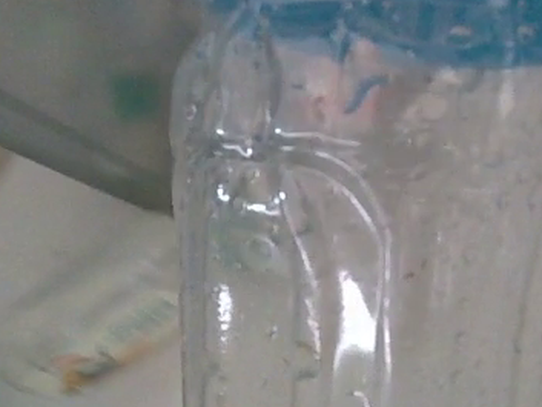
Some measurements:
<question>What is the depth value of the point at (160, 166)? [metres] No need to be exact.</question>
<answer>0.37 metres</answer>
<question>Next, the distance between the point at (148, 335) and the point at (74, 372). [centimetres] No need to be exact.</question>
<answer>6 centimetres</answer>
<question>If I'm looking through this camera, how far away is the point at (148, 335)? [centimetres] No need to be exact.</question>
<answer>35 centimetres</answer>
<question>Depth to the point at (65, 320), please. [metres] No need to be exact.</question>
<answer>0.37 metres</answer>
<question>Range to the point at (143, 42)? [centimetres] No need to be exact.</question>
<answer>34 centimetres</answer>
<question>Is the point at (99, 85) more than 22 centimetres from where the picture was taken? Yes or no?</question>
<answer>Yes</answer>
